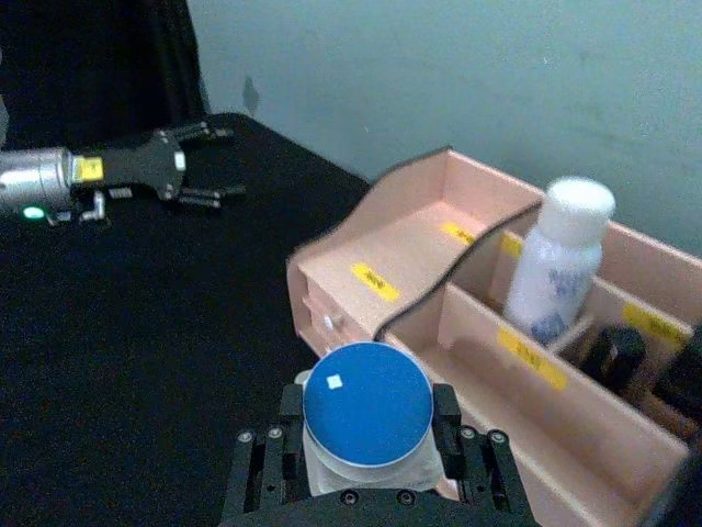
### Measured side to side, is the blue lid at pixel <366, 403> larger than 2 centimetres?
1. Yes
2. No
1

